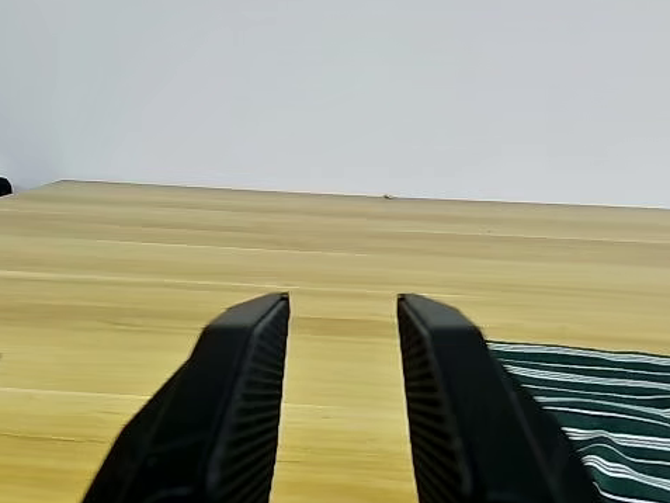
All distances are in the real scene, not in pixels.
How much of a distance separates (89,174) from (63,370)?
621 millimetres

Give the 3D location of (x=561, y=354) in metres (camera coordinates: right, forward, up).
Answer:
(0.184, 0.349, -0.084)

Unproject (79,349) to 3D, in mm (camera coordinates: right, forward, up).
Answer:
(-196, 321, -75)

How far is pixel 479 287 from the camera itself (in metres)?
0.465

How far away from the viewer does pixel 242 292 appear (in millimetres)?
418

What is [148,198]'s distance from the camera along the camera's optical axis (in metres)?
0.690

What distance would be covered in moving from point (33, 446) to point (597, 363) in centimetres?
39.5

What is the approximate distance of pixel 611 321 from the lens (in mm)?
409

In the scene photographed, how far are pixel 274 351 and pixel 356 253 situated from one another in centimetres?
45.2

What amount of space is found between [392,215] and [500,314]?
0.314m

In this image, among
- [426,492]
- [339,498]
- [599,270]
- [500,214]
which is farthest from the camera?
[500,214]

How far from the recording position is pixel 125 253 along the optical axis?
1.599 ft

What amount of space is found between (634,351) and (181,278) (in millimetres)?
423

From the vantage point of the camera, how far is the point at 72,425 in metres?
0.253

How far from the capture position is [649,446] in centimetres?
25.6

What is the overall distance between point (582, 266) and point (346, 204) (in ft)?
1.205

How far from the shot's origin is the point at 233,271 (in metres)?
0.461

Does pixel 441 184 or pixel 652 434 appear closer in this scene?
pixel 652 434

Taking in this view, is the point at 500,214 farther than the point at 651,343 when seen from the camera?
Yes

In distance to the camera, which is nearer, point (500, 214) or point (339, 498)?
point (339, 498)

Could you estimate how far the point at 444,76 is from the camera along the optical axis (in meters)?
0.707

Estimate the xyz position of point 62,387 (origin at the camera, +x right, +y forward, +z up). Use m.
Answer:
(-0.183, 0.281, -0.091)

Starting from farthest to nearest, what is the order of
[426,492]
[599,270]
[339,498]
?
[599,270] → [339,498] → [426,492]
